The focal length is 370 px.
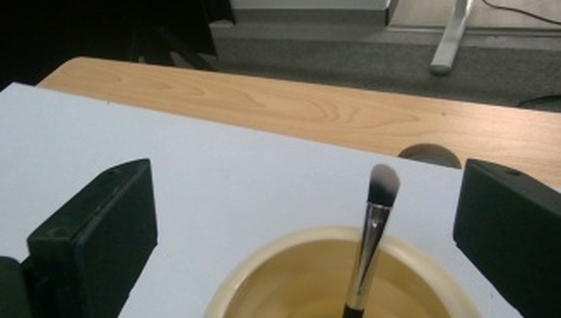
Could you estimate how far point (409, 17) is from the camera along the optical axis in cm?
160.8

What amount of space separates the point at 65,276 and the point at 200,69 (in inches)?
56.90

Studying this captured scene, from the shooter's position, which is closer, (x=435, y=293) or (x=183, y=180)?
(x=435, y=293)

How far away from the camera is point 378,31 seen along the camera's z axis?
1.577 metres

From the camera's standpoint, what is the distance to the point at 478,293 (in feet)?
0.698

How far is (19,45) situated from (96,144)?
2.669 ft

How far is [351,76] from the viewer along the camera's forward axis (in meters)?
1.418

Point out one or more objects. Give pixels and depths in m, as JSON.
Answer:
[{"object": "cup", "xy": [236, 312], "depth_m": 0.137}, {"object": "makeup brush", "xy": [366, 253], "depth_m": 0.135}]

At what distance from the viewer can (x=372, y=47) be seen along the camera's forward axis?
151.4 cm

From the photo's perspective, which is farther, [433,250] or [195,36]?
[195,36]

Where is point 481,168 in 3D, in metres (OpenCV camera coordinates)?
(0.048, 0.002, 0.089)

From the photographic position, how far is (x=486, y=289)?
0.700 ft

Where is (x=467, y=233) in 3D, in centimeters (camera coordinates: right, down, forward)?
(4.6, 1.8, 9.3)

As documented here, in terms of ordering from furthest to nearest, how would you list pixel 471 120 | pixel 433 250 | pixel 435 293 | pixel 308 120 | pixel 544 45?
pixel 544 45 → pixel 308 120 → pixel 471 120 → pixel 433 250 → pixel 435 293

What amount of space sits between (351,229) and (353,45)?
4.948ft

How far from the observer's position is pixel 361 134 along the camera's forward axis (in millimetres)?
342

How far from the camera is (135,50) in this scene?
1389 mm

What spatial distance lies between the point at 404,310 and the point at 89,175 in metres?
0.308
